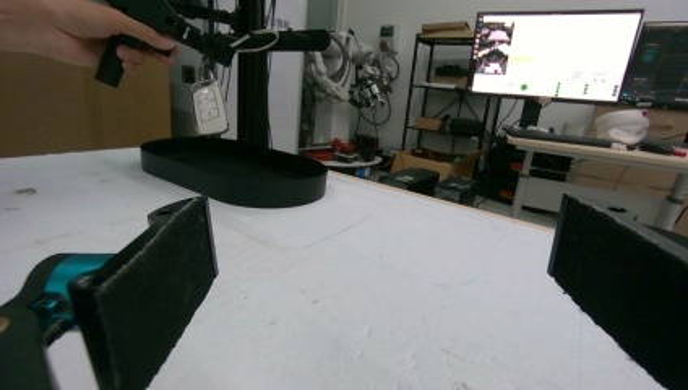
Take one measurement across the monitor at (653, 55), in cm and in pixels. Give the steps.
Actual span ≈ 32.0 cm
Endpoints: (653, 21), (653, 106)
Span in pixels = 106 − 21 = 85 px
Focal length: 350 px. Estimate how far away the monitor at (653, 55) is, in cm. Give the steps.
Distance from the camera = focal length × actual span / span in pixels = 350 × 32.0 / 85 = 131.8 cm
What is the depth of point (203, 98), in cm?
42.7
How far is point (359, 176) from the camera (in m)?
3.209
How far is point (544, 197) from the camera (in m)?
1.713
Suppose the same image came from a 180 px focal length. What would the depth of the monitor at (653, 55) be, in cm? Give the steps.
Distance from the camera = focal length × actual span / span in pixels = 180 × 32.0 / 85 = 67.8 cm
